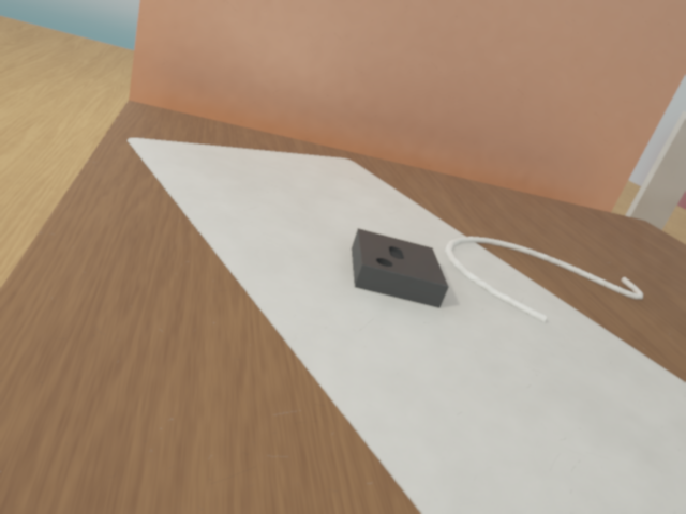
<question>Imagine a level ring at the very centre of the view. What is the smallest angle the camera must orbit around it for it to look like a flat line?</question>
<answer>24 degrees</answer>
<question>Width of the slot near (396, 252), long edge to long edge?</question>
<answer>0.5 inches</answer>
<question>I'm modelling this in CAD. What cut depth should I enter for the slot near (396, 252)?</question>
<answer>0.2 inches</answer>
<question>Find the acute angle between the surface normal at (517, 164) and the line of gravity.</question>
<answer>90 degrees</answer>
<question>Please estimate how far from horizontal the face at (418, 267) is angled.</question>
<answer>0 degrees</answer>
